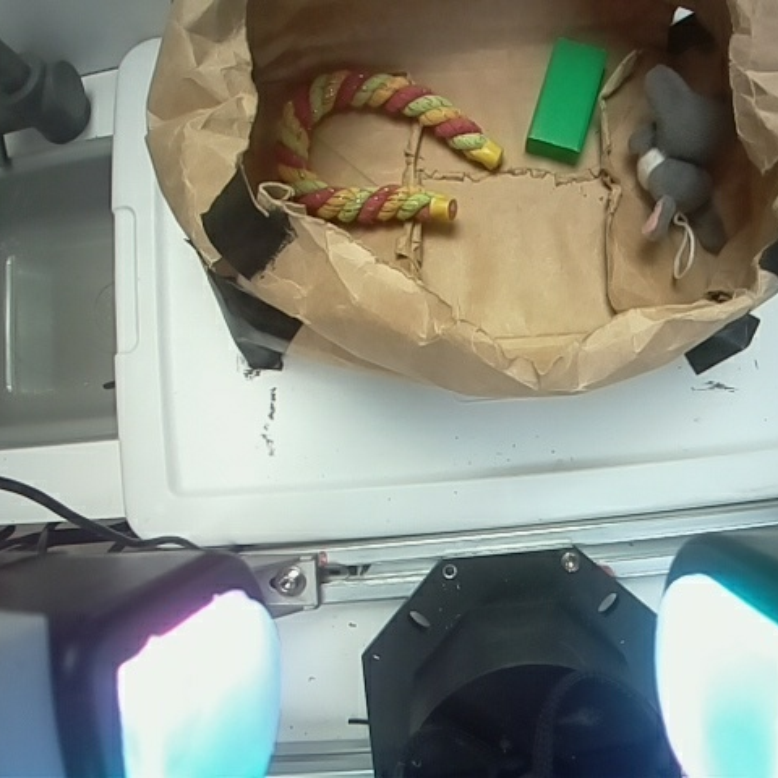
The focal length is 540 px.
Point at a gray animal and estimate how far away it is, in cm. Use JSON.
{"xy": [681, 138], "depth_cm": 25.1}
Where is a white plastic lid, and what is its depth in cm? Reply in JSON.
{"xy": [491, 446], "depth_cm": 28.5}
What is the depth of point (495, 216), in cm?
28.9
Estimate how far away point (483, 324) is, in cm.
28.4
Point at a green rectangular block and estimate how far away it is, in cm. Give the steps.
Location: (564, 101)
Edges: (550, 158), (584, 43)
Apparent size = √((584 − 550)² + (158 − 43)²) = 120 px
Real size ≈ 6.6 cm
Depth = focal length × real size ÷ apparent size = 540 × 6.6 ÷ 120 = 29.7 cm
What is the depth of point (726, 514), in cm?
28.3
